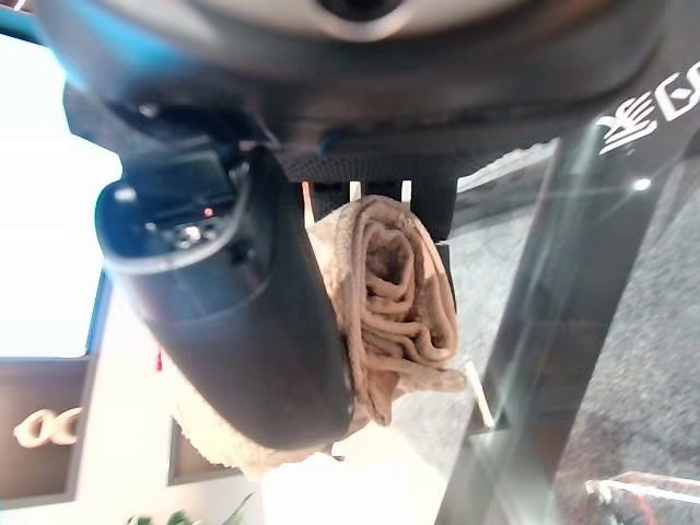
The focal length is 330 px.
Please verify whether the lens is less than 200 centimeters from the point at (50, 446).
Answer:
Yep
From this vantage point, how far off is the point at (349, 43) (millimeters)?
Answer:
40
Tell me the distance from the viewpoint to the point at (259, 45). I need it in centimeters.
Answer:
4
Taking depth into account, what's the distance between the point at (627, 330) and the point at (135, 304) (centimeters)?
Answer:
22
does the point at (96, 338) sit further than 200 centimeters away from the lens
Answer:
Nope
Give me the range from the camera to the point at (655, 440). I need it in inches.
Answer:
6
